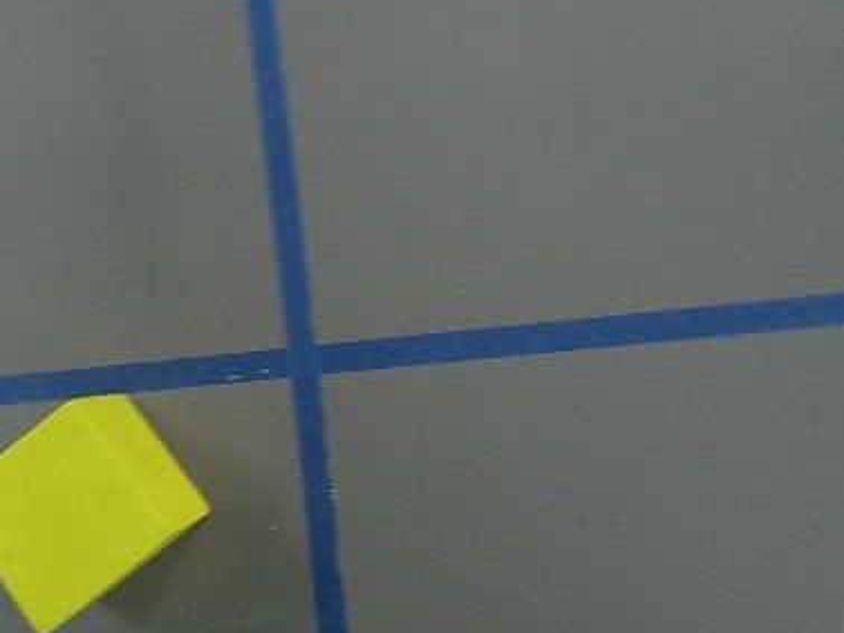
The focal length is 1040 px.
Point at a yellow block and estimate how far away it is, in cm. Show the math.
Location: (86, 497)
Edge pixels: (24, 436), (127, 575)
Apparent span = sqrt((127 - 24)^2 + (575 - 436)^2) = 173 px
Actual span ≈ 5.0 cm
Distance from the camera = focal length * actual span / apparent span = 1040 * 5.0 / 173 = 30.1 cm
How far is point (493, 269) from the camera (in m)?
0.342
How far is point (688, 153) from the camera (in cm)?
33.8
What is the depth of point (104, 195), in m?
0.358
